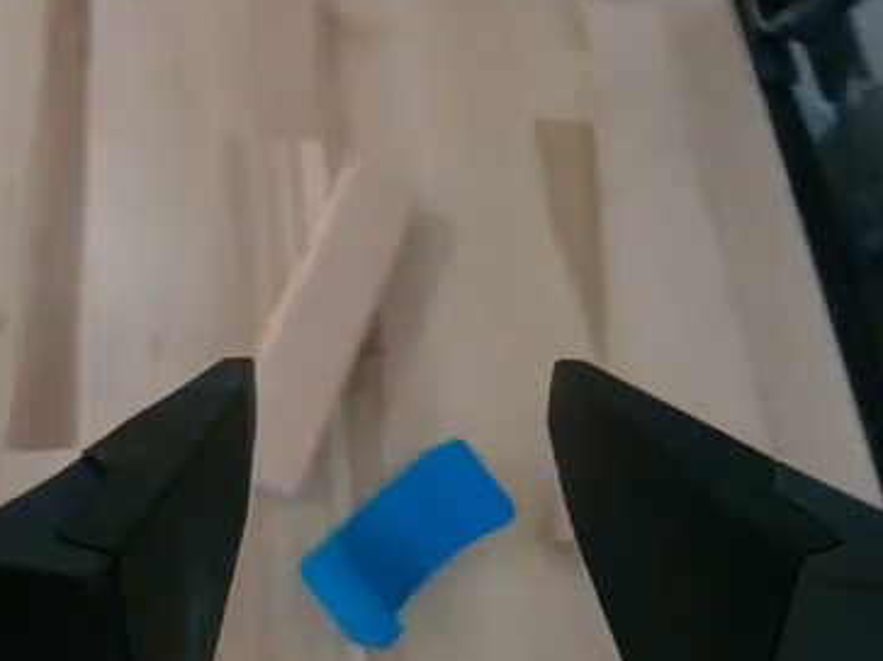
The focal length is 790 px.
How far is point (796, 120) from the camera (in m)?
0.384
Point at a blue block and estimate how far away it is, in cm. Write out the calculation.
Position in the image: (441, 506)
Endpoints: (332, 615), (490, 475)
Apparent span = √((490 - 332)² + (615 - 475)²) = 211 px
Actual span ≈ 6.5 cm
Depth = focal length × actual span / apparent span = 790 × 6.5 / 211 = 24.3 cm
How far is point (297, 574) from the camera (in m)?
0.248
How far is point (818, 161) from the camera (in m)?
0.382
